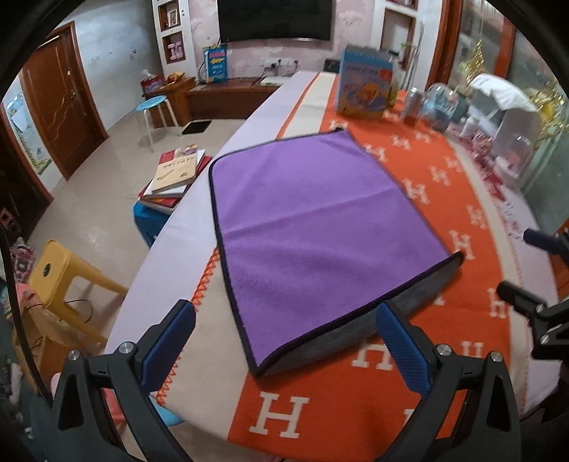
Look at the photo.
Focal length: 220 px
In the depth comparison of the towel at 317,227 and the point at 202,133, the closer one is the towel at 317,227.
The desk at 359,409 and the point at 424,182 are 0.375 m apart.
Along the camera's viewing axis, the point at 450,134 is 0.495 m out.
